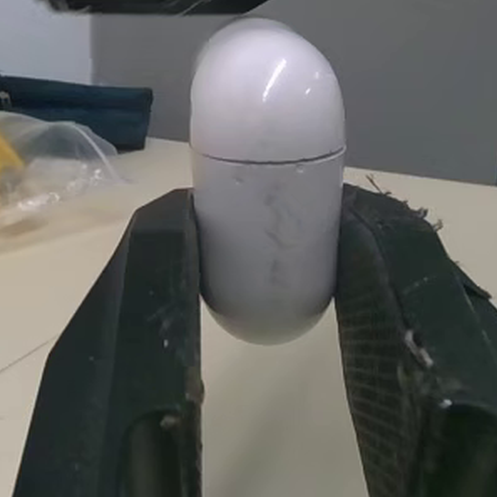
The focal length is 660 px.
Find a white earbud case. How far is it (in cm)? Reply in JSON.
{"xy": [265, 176], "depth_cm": 8.0}
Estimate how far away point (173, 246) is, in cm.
7.9
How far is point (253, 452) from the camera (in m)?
0.237
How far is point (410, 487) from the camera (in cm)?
6.2
